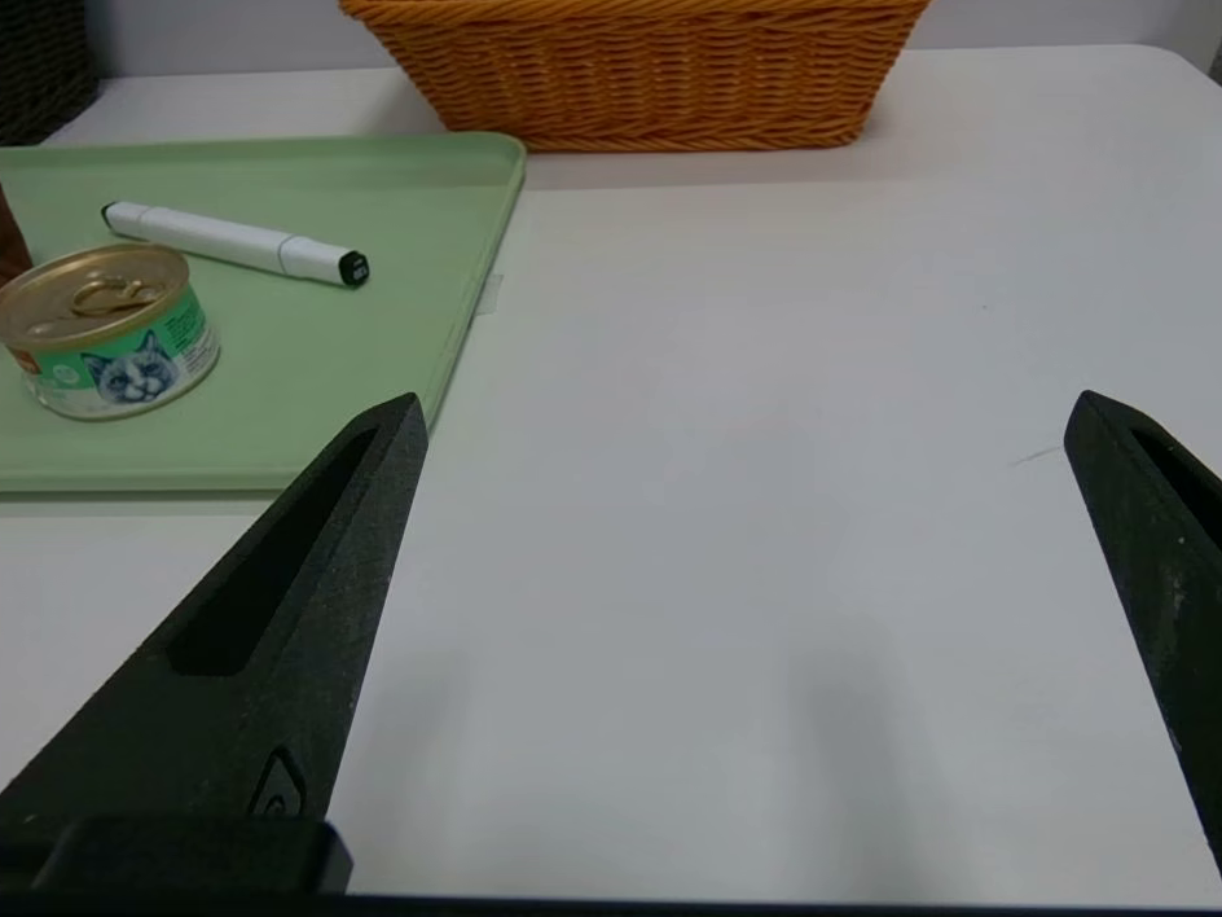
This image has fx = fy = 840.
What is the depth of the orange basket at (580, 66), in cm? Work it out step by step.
Physical size ~ 24.0 cm
Edge pixels: (404, 67), (889, 67)
Size in pixels = 889 - 404 = 485 px
Depth = focal length * physical size / size in pixels = 840 * 24.0 / 485 = 41.6 cm
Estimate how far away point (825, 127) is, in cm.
43.6
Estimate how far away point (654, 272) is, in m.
0.36
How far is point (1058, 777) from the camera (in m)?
0.19
